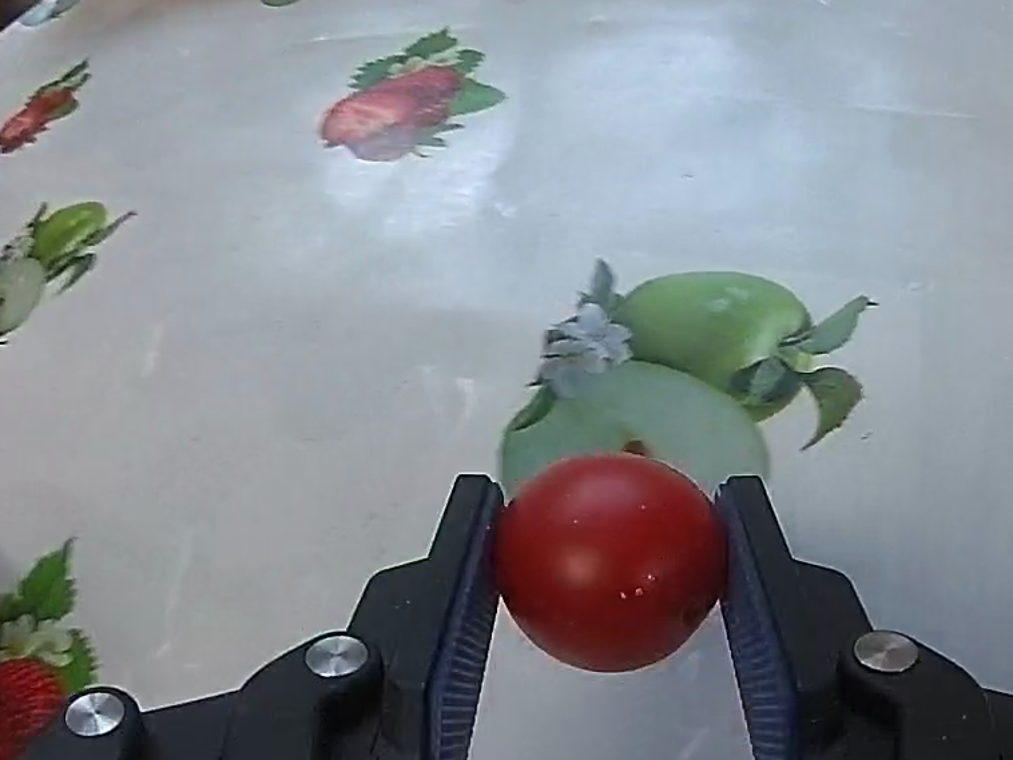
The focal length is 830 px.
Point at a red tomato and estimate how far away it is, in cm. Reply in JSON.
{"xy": [607, 552], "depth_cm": 9.8}
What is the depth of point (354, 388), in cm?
21.0
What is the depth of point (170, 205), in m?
0.288
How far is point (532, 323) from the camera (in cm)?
21.5
